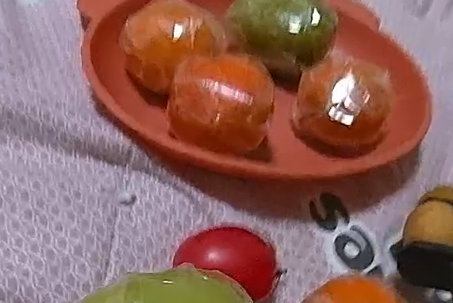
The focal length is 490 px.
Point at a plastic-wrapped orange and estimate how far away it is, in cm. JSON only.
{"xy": [221, 97], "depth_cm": 16.3}
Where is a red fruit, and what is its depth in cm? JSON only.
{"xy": [235, 251], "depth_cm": 14.8}
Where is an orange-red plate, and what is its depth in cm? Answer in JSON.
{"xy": [380, 51], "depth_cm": 21.9}
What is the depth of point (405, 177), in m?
0.20
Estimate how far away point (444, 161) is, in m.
0.21
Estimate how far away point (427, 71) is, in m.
0.24
